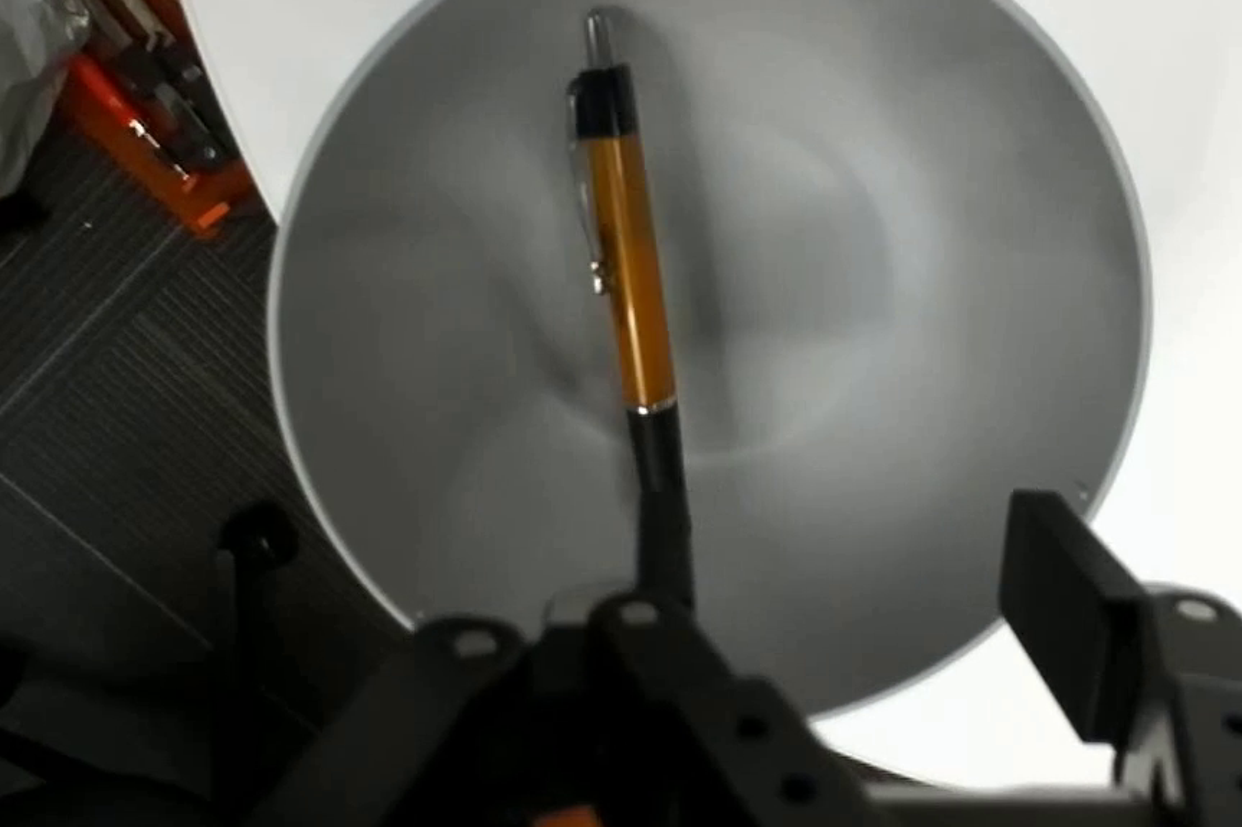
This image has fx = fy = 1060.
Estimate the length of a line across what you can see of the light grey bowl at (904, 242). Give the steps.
Actual size: about 15.9 cm
Edge pixels: (293, 195), (1139, 384)
Size in the image = sqrt((1139 - 293)^2 + (384 - 195)^2) = 867 px
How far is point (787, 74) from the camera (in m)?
0.237
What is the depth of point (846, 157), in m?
0.246
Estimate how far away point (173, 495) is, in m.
1.109
